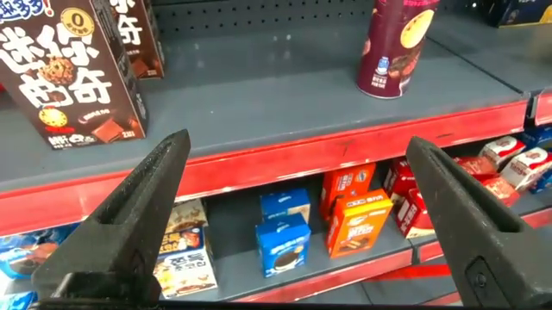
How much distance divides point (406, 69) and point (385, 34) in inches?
1.97

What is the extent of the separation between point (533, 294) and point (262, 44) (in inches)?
18.32

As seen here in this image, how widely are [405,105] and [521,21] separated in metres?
0.43

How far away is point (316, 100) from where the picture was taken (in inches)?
13.80

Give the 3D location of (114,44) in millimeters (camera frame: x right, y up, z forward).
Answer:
(-134, 94, 231)

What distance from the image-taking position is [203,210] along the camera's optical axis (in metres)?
0.66

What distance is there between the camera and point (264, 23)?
1.644 feet

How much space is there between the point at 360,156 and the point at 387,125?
0.153 ft

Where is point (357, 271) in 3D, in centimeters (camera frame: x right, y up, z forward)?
(18.4, -25.7, 64.0)

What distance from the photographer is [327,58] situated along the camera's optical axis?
0.43m

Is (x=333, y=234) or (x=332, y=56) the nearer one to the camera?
(x=332, y=56)

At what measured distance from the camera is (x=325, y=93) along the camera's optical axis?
0.36m

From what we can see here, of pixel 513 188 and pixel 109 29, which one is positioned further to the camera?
pixel 513 188

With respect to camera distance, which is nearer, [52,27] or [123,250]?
[123,250]

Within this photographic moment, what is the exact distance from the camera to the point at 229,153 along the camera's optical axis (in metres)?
0.28

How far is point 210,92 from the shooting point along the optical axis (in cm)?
35.8

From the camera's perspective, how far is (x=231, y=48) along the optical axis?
45.2 centimetres
